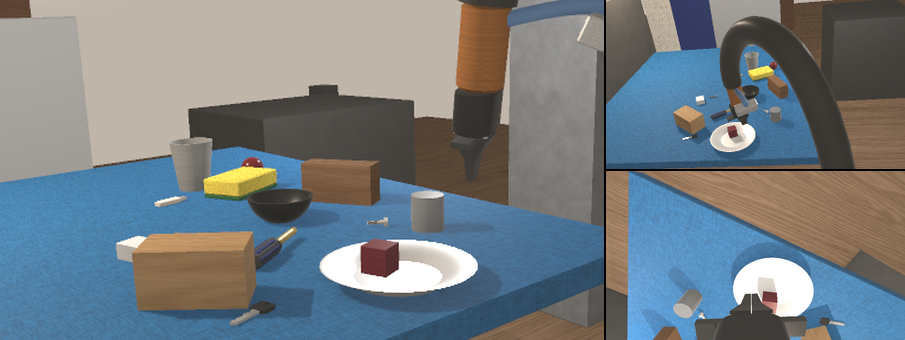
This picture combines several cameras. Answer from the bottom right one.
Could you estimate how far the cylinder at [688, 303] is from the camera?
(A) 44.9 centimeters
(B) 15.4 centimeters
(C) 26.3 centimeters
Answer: (C) 26.3 centimeters
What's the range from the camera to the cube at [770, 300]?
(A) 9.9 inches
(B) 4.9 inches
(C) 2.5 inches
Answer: (A) 9.9 inches
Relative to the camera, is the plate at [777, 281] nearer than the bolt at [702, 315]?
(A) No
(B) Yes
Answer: (B) Yes
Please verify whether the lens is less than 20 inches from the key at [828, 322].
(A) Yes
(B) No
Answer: (A) Yes
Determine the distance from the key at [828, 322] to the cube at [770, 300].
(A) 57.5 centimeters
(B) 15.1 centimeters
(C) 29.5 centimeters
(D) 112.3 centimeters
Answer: (B) 15.1 centimeters
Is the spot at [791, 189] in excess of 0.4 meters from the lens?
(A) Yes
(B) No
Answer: (A) Yes
